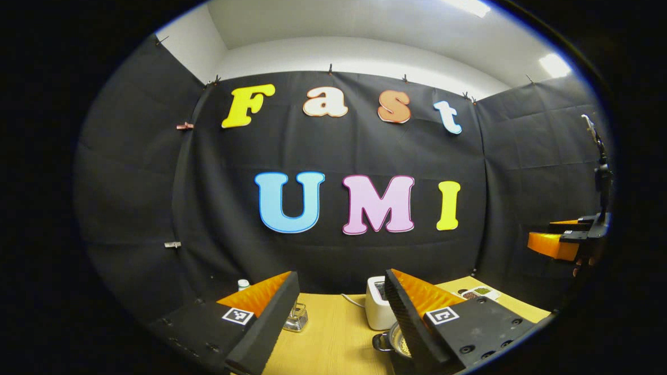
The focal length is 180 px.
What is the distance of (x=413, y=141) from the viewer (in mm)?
887

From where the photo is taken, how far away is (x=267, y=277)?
0.762 m

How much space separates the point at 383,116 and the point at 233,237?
103.3cm

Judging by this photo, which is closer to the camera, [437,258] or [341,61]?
[437,258]

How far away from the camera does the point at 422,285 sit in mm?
100

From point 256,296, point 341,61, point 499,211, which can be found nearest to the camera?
point 256,296

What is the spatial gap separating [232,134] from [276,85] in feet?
1.315

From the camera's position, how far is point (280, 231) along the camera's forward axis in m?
0.794

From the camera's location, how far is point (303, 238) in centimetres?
80.2

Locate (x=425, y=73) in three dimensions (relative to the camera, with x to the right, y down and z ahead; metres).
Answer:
(0.667, -0.984, 0.988)

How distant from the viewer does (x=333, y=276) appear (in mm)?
797

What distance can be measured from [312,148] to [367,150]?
10.46 inches

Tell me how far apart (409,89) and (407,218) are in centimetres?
89.4

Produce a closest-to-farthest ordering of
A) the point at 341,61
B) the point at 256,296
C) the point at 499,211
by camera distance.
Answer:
the point at 256,296 < the point at 499,211 < the point at 341,61

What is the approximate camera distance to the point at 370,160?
0.859 meters

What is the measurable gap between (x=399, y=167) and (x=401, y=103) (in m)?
0.449

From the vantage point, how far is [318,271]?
31.26 inches

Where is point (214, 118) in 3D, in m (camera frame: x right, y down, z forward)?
(-0.692, -0.448, 0.812)

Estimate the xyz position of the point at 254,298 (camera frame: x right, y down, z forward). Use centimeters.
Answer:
(-5.1, 7.7, 8.5)

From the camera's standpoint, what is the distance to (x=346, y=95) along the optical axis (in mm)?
879

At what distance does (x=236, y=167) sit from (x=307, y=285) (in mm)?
740

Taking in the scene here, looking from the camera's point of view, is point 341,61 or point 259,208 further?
point 341,61

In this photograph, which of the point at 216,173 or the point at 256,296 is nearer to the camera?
the point at 256,296
